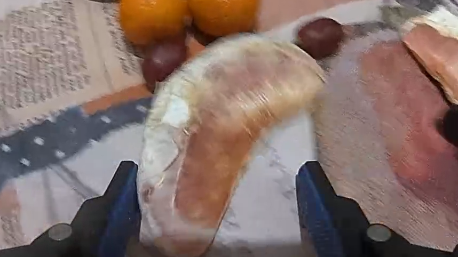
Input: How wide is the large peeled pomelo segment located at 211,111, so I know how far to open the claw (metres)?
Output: 0.043 m
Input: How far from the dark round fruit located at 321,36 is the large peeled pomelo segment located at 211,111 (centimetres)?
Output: 7.0 cm
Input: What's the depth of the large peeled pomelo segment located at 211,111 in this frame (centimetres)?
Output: 11.9 cm
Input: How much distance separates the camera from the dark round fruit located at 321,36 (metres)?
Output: 0.153 m
